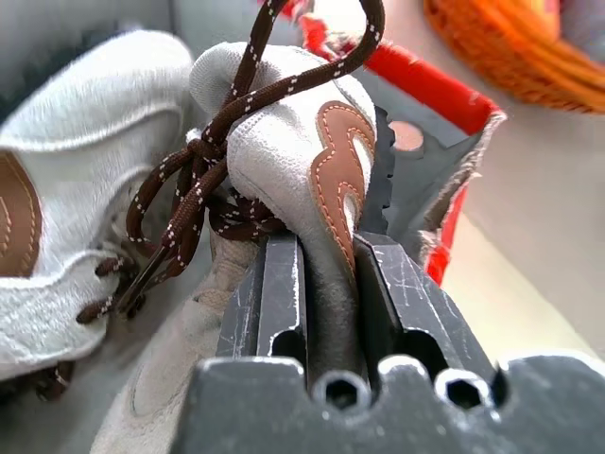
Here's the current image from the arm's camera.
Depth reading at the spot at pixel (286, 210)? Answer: around 8.2 cm
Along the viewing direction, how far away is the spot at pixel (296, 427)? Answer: around 4.2 cm
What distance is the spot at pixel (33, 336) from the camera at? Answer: around 11.9 cm
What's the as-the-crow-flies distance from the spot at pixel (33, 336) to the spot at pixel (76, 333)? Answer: around 1.3 cm
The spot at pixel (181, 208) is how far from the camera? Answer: around 9.4 cm
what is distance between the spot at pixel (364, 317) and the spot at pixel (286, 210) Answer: around 2.8 cm
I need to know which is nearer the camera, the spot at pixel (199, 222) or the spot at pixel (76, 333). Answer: the spot at pixel (199, 222)
